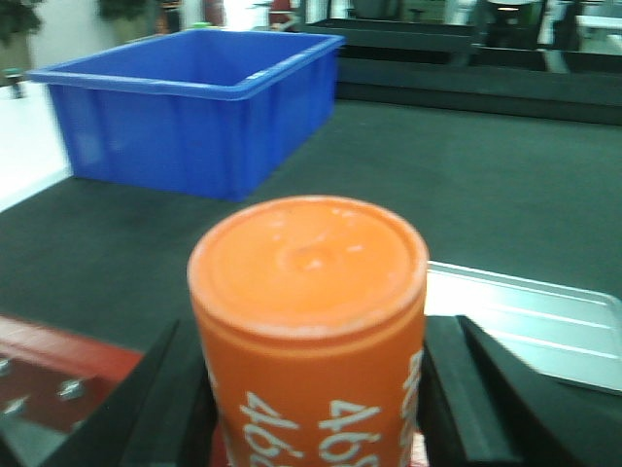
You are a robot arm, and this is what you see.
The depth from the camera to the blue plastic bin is 63.1 centimetres.
